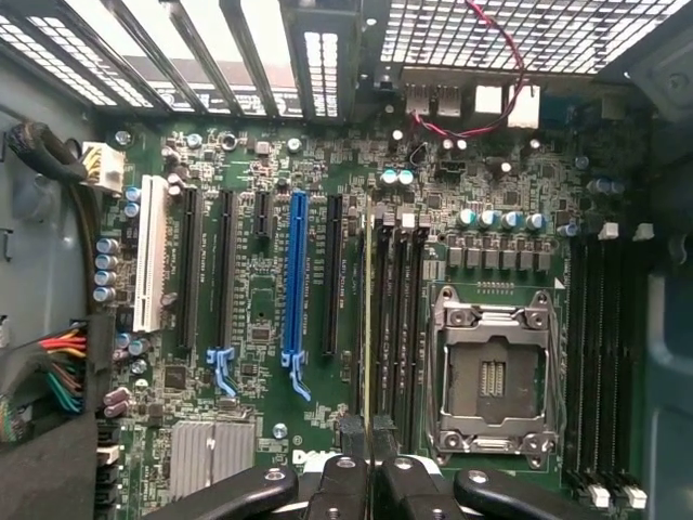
The photo places the CPU socket at (493, 374) at a depth of 0.246 metres.
The camera is separated from the spot at (327, 275) by 0.243 metres.
As far as I can tell, the spot at (570, 159) is 0.254 metres from the camera.
The camera sees the spot at (518, 315) at a depth of 0.246 metres.
From where the picture was taken, the spot at (544, 262) is about 0.244 metres away.
Seen from the camera, the spot at (103, 164) lies at a depth of 0.226 metres.
The range from the camera to the spot at (313, 263) is 0.249 metres.
Relative to the camera, the spot at (44, 90) sits at a depth of 0.206 metres.
